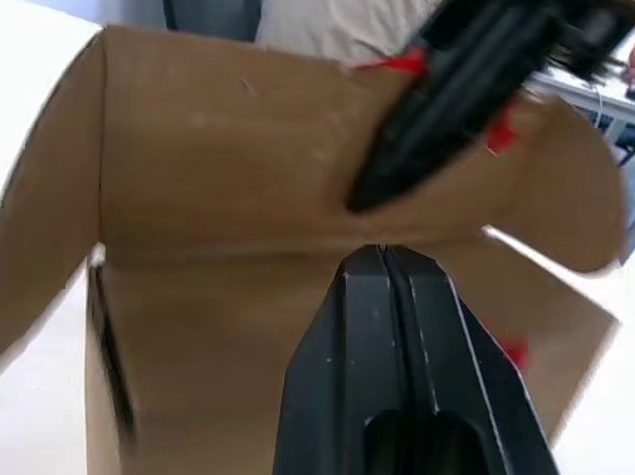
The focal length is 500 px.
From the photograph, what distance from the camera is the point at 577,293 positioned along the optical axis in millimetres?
176

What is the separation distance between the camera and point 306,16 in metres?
0.885

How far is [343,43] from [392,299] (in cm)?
87.2

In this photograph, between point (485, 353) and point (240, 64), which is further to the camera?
point (240, 64)

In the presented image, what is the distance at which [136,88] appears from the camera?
0.122 m

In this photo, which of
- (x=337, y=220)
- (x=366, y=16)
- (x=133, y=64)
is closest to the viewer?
(x=133, y=64)

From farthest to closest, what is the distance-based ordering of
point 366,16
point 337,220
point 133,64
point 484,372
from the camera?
point 366,16, point 337,220, point 133,64, point 484,372

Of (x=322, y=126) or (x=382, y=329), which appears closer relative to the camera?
(x=382, y=329)

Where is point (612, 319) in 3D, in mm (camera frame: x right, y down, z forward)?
(105, 29, 169)

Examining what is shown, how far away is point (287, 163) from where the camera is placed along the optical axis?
14.7 centimetres

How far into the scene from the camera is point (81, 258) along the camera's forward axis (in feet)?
0.420

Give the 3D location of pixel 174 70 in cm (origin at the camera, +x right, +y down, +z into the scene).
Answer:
(-3.5, -4.1, 12.4)

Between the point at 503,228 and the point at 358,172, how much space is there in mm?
84

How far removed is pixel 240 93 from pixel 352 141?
0.038 metres

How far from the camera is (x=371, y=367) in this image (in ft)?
0.201

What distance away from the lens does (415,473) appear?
0.062 m

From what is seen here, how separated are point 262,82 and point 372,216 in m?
0.062

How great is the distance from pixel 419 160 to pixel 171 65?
0.239 ft

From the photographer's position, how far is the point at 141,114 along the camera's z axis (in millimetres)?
126

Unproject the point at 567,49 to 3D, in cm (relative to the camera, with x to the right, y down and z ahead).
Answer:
(6.7, -5.0, 12.7)

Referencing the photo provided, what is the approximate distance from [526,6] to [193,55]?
0.295 feet

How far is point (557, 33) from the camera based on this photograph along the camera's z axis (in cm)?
12.8

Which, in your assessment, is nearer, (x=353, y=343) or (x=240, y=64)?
(x=353, y=343)
